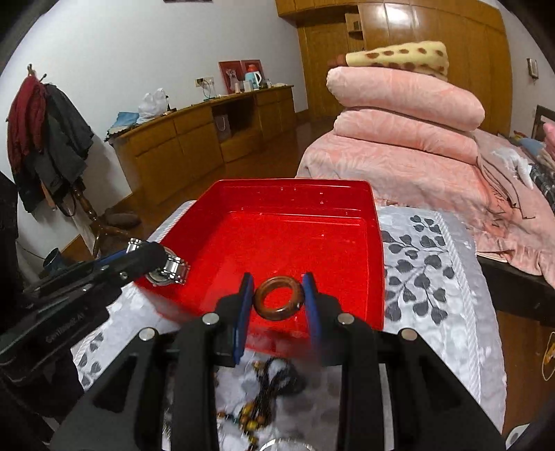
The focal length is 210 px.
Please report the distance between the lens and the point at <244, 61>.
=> I'd estimate 7 feet.
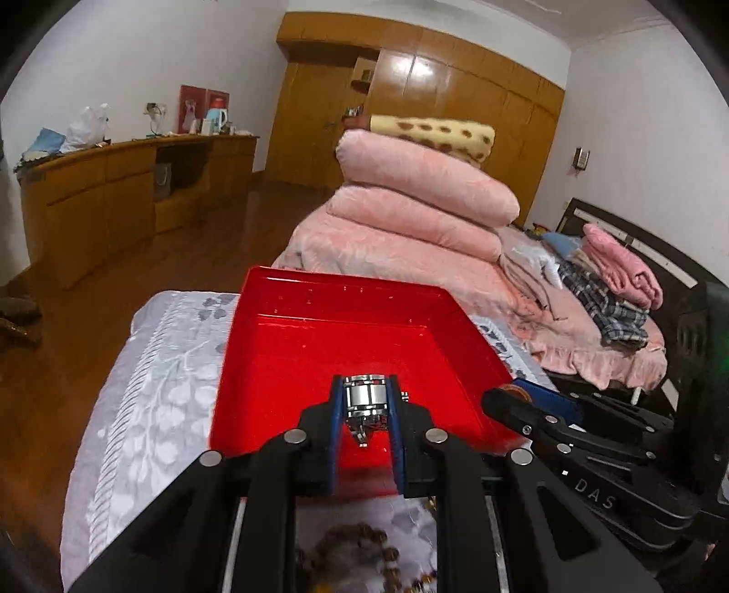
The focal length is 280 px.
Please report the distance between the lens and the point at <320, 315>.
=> I'd estimate 1 foot.
